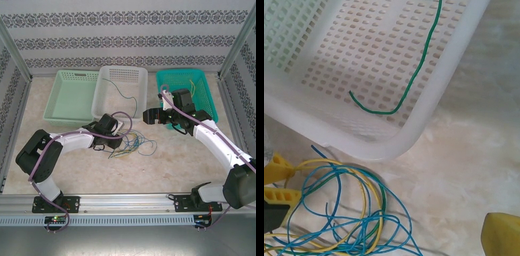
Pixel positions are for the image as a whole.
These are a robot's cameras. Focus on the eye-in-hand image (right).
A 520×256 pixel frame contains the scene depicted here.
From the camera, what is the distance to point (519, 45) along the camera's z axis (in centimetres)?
28.0

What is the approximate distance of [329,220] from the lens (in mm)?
288

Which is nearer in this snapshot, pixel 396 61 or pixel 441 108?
pixel 441 108

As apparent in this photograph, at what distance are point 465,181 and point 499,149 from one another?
4.3cm

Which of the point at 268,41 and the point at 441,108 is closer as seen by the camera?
the point at 441,108

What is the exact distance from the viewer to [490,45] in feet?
0.950

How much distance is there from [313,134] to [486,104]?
172 millimetres

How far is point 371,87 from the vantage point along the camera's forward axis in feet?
1.032

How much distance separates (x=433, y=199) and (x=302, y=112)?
15.0 cm

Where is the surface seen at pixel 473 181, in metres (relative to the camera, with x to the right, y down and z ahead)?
(0.075, 0.050, 0.259)

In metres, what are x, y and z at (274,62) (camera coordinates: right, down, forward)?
(-0.153, -0.086, 0.329)

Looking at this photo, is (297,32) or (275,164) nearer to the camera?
(275,164)

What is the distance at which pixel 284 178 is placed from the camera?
0.978 feet

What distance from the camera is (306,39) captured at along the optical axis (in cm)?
35.6

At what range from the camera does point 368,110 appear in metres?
0.303

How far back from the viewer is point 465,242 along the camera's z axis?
0.810ft

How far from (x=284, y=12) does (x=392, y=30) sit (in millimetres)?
139
